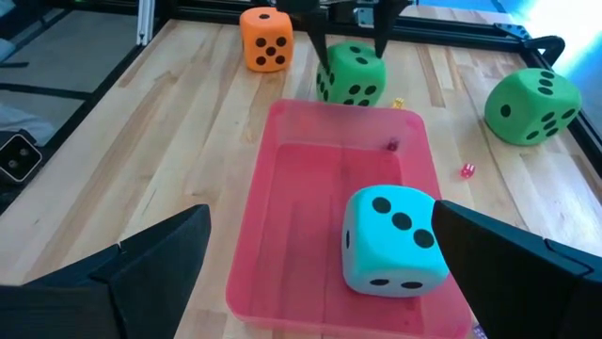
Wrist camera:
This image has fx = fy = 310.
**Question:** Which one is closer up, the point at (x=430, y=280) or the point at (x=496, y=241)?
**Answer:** point at (x=496, y=241)

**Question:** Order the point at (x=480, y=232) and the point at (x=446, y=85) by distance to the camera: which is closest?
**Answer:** point at (x=480, y=232)

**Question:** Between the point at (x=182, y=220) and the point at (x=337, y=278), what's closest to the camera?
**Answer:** point at (x=182, y=220)

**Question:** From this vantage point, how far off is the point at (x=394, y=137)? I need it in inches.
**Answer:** 15.8

